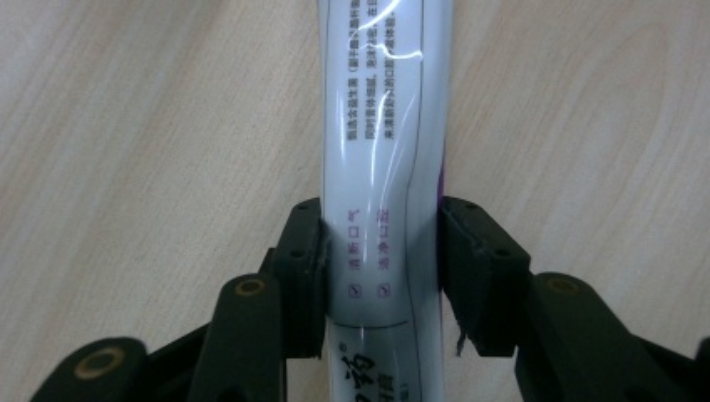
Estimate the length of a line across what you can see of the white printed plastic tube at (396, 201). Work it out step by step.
Real size ≈ 2.5 cm
Opposite edges: (322, 201), (437, 201)
Size in pixels = 437 - 322 = 115 px
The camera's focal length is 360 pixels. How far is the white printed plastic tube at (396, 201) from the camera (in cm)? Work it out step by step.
Distance from the camera = focal length · real size / size in pixels = 360 · 2.5 / 115 = 7.8 cm
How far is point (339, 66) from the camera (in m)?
0.076
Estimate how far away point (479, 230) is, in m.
0.074
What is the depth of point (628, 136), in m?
0.111
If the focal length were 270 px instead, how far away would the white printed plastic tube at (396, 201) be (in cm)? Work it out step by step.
Distance from the camera = focal length · real size / size in pixels = 270 · 2.5 / 115 = 5.9 cm
